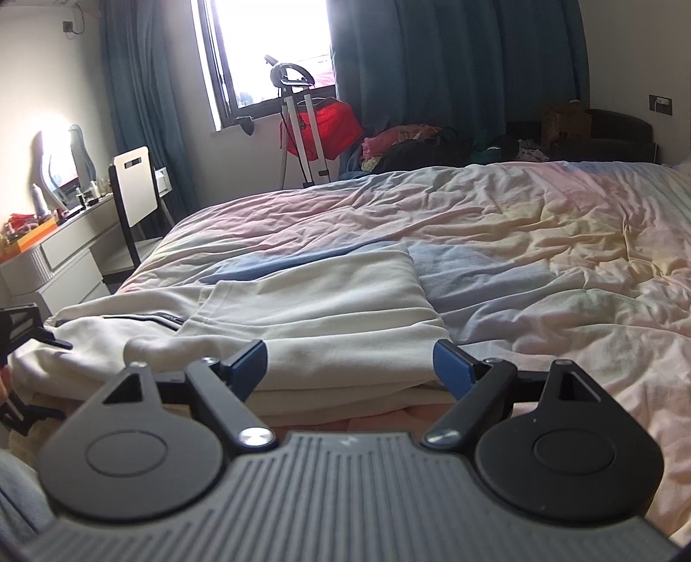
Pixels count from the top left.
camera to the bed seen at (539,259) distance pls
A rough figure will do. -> Somewhere near 43cm.
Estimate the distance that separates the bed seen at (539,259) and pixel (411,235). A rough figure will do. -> Roughly 22cm.
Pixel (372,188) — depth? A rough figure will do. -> It's about 75cm away.
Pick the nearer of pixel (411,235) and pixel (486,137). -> The closer one is pixel (411,235).
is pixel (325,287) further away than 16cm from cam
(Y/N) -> Y
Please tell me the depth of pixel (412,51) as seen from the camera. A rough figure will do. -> Somewhere near 139cm.
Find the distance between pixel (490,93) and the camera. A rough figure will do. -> Pixel (490,93) sits about 145cm away.
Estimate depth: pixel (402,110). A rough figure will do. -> I'd estimate 154cm.
